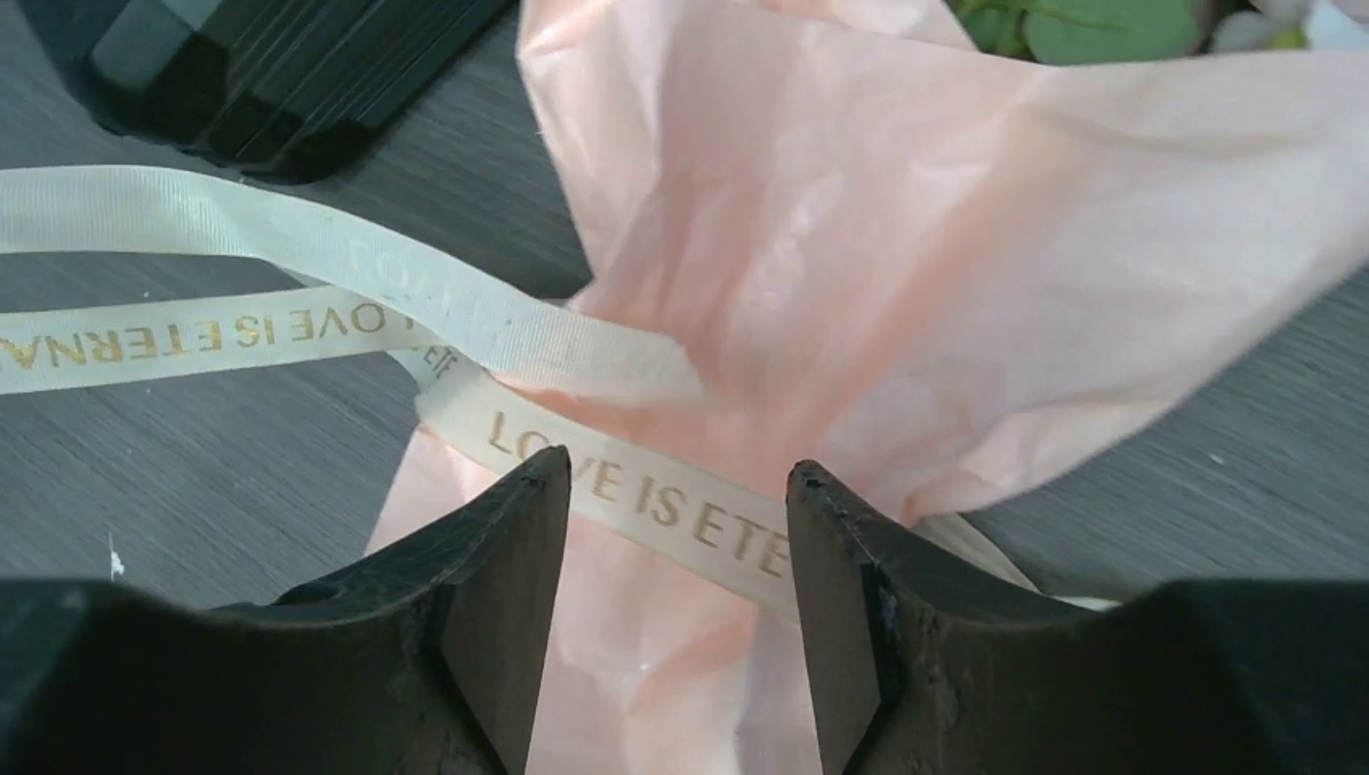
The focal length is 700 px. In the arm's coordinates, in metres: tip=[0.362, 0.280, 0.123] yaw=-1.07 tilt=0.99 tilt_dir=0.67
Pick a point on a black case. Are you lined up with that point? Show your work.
Black case: at (268, 84)
Spot straight below the gripper: (702, 466)
Offset right in the image ≈ -0.157 m
Offset up in the image ≈ 0.128 m
Image right, in the arm's axes = (cos(yaw), sin(yaw)) = (cos(-1.07), sin(-1.07)) = (0.480, -0.877)
Image up, in the arm's axes = (-sin(yaw), cos(yaw)) = (0.877, 0.480)
Move = offset right × image right + offset up × image up = -0.157 × (0.480, -0.877) + 0.128 × (0.877, 0.480) = (0.037, 0.199) m
New position = tip + move = (0.362, 0.280) + (0.037, 0.199) = (0.399, 0.479) m
Distance to move = √(0.037² + 0.199²) = 0.202 m
Lined up (within 0.02 m)? 0.202 ≥ 0.02, so no
